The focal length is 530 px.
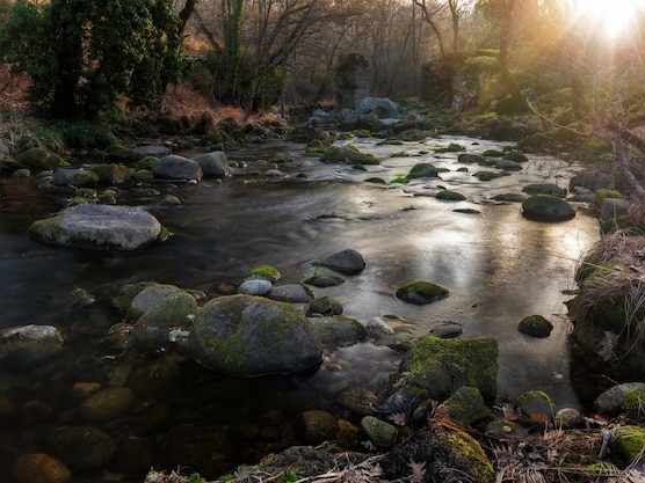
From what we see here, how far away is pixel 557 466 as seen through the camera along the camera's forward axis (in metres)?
2.91

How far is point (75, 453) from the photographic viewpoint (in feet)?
12.4

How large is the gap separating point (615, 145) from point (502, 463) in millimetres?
5714

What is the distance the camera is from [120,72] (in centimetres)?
1834

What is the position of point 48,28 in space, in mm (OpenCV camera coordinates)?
(-8838, -6877, 16977)

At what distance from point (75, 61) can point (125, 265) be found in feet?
42.1

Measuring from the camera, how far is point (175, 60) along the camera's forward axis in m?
21.5

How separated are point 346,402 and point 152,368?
1.85 metres

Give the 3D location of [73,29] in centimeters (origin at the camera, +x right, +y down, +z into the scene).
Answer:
(-802, -685, 1699)

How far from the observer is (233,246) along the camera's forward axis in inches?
366

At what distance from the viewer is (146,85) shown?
1980 centimetres

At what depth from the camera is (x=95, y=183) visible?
44.3 ft

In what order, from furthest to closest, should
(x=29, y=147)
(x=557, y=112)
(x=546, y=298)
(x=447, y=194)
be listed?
(x=557, y=112) → (x=29, y=147) → (x=447, y=194) → (x=546, y=298)

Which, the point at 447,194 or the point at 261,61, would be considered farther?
the point at 261,61

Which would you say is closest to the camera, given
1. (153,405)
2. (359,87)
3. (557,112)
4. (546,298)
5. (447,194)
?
(153,405)

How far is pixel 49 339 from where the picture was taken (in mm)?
5364

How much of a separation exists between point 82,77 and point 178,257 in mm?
12923

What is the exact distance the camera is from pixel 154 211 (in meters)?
11.4

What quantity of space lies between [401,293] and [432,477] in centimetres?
423

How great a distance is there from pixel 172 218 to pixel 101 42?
32.1 feet

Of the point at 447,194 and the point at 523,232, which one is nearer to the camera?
the point at 523,232

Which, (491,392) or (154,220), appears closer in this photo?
(491,392)

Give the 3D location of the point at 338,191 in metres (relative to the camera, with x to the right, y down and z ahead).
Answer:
(0.44, -1.39, 14.67)
